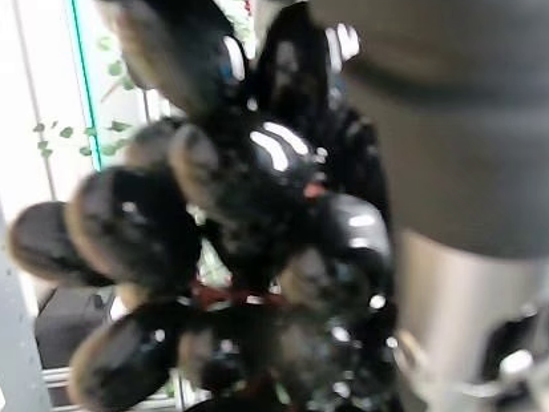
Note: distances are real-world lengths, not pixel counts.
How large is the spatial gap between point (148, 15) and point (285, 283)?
0.212ft

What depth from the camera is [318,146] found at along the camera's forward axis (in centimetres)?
10.6

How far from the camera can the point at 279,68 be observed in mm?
102

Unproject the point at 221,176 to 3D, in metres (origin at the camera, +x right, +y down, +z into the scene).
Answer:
(-0.011, -0.006, 0.088)

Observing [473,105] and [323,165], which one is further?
[323,165]

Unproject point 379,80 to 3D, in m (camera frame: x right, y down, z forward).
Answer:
(0.014, -0.017, 0.059)

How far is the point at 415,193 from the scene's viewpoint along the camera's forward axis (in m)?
0.063

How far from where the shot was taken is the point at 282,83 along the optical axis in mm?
102

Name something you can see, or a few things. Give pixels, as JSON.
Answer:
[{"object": "glossy grapes", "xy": [225, 334]}]

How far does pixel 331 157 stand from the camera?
0.107 metres

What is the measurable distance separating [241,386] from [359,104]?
7.3 cm

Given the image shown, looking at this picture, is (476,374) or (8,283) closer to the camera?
(476,374)

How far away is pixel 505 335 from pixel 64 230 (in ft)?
0.309

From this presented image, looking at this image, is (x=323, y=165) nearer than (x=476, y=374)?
No

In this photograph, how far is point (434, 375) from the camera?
0.076 metres

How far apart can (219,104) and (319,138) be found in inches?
1.03

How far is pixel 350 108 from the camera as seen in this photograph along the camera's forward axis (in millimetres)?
104

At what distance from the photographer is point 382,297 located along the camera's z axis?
9.3 cm
